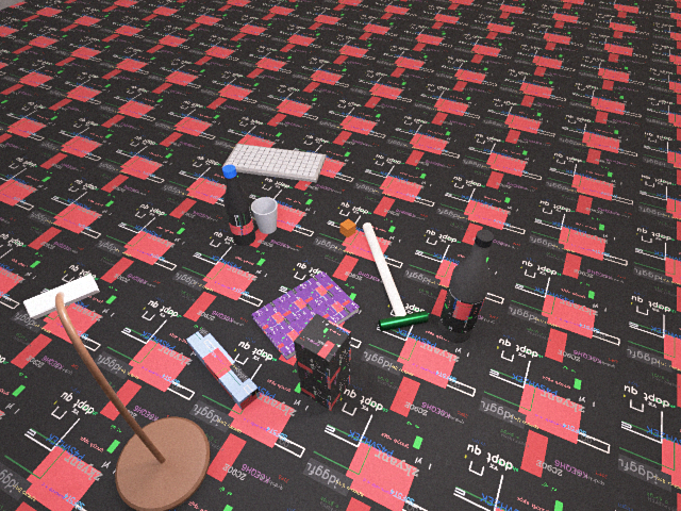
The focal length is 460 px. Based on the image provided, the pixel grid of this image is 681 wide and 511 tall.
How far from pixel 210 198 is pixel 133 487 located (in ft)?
2.59

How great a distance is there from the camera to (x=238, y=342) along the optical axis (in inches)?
40.48

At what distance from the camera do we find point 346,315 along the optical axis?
1.05 meters

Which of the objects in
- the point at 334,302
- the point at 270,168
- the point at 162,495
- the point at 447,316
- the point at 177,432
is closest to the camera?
the point at 162,495

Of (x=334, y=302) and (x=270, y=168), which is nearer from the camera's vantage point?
(x=334, y=302)

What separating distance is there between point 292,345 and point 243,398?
6.17 inches

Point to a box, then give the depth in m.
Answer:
(223, 368), 0.943 m

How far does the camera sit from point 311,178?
4.572 feet

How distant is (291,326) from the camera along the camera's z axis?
3.395ft

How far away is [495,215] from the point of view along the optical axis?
1302 millimetres

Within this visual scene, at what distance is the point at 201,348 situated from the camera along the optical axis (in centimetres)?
97.5

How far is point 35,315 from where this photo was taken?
647 mm

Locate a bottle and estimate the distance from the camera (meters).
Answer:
(466,292), 0.894 meters

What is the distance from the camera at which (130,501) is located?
0.80 meters

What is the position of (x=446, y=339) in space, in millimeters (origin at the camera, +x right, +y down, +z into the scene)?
(236, 186, 1029)

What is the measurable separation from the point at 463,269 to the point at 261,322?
1.507 ft

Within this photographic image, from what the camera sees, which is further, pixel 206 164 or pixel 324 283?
pixel 206 164

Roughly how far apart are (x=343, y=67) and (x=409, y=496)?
161.8cm

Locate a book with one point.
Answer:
(301, 309)

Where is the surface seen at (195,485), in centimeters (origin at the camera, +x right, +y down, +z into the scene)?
(-25.5, 40.5, 81.4)
